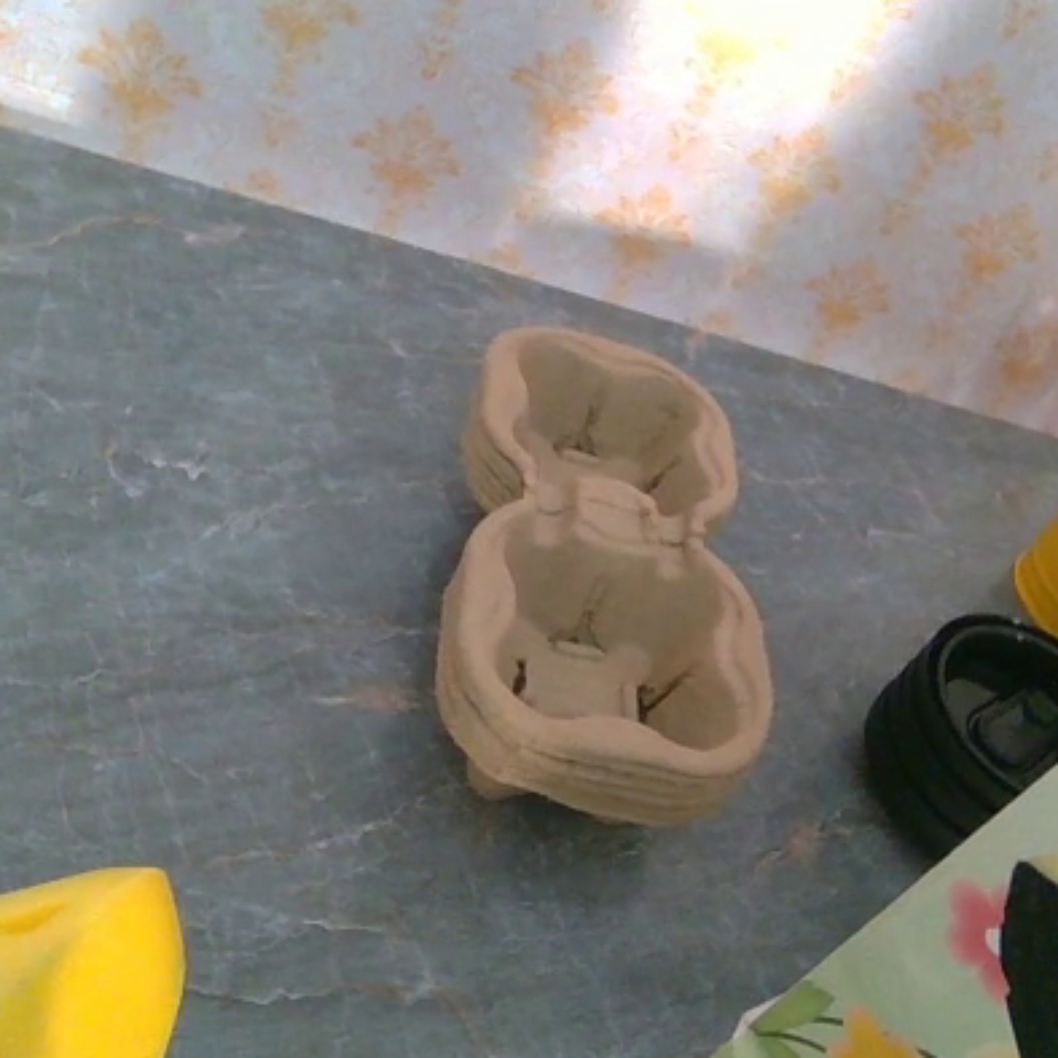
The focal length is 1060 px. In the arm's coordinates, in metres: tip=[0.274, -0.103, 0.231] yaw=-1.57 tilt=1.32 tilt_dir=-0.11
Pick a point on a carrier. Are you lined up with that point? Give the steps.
Carrier: at (592, 584)
Where the gripper would land, going straight down: below the image
Error right in the image: about 0.070 m
Error up in the image: about 0.219 m
Image right, in the arm's axes = (cos(yaw), sin(yaw)) = (cos(-1.57), sin(-1.57)) = (0.001, -1.000)
Image up, in the arm's axes = (-sin(yaw), cos(yaw)) = (1.000, 0.001)
Move = error right * image right + error up * image up = 0.070 * (0.001, -1.000) + 0.219 * (1.000, 0.001) = (0.219, -0.070) m
New position = tip + move = (0.274, -0.103) + (0.219, -0.070) = (0.493, -0.173) m
Length of the move = sqrt(0.219^2 + (-0.070)^2) = 0.230 m
Lined up (within 0.02 m)? 0.230 >= 0.02, so no
